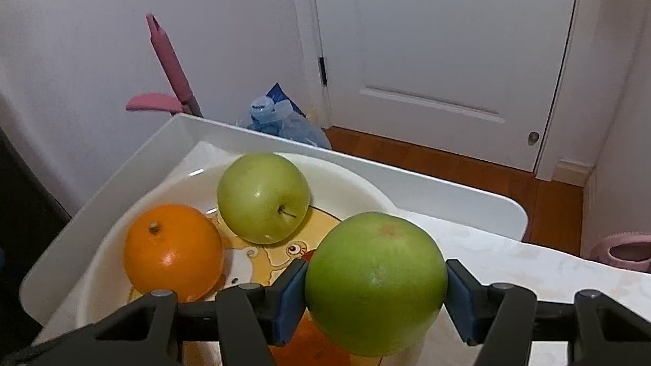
To get the small orange fruit seen at [174, 250] over to the smooth round green apple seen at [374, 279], would it have to go right or left in the image?
a) right
b) left
Answer:
a) right
Would carrying the smooth round green apple to the small orange fruit seen at [174, 250] move it farther from the camera or closer to the camera?
a) farther
b) closer
Answer:
a) farther
is the smooth round green apple narrow enough for a gripper opening of 3 centimeters?
a) Yes
b) No
Answer:
b) No
